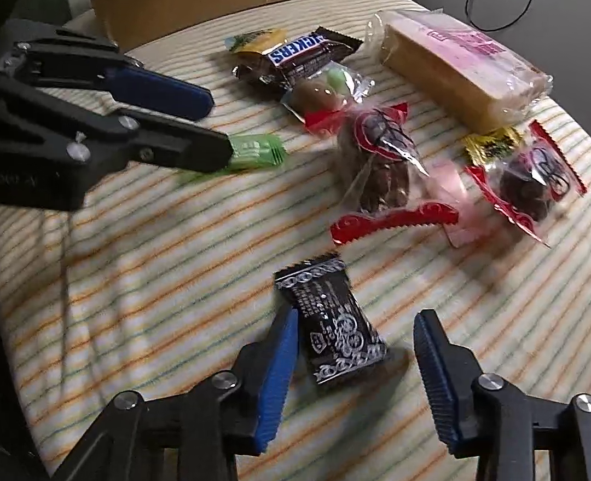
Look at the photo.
Which one is deeper in the image, the surface at <529, 193> or the surface at <94, 133>?
the surface at <529, 193>
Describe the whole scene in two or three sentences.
Several small wrapped items, including a Snickers and some clear packets with red ends, are spread over a striped surface. A small black packet lies apart from the rest, between the tips of a gripper. Another dark mechanical part reaches in from the upper left.
Find the distance between the black sachet near <335, 327> and the camera. [centimeters]
11.7 centimetres
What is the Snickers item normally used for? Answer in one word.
Eating
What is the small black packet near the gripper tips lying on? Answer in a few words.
On a striped surface
Distance from the black sachet near <335, 327> to the surface at <344, 437>? [centimeters]
4.2 centimetres
